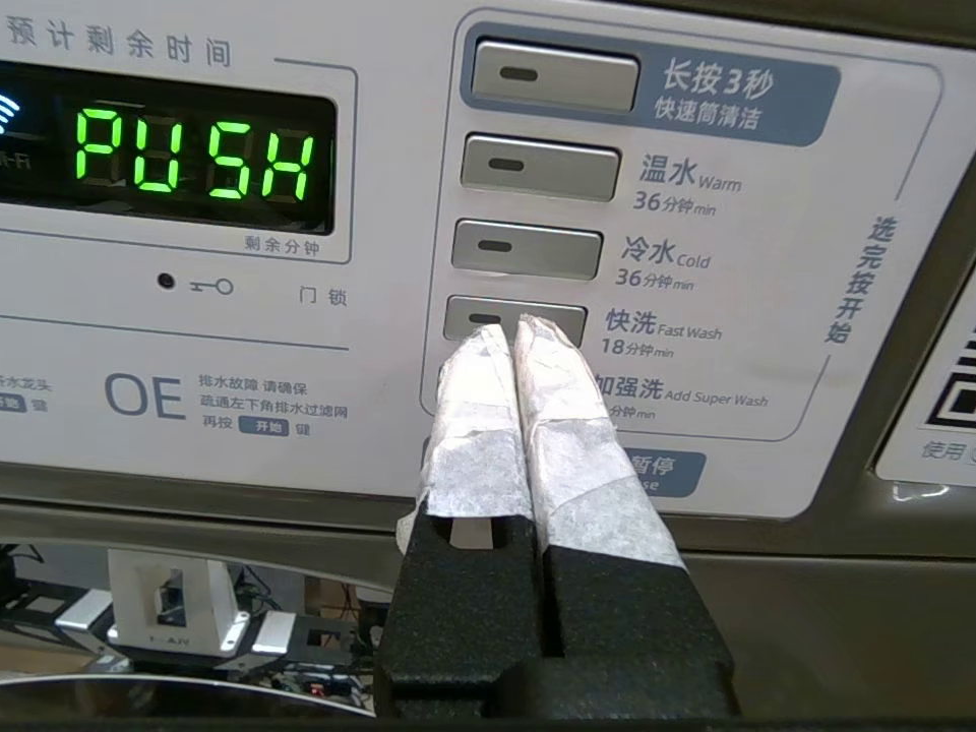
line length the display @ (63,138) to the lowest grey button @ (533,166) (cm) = 8.8
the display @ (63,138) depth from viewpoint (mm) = 124
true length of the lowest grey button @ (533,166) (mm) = 29
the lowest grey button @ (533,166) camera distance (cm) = 12.7
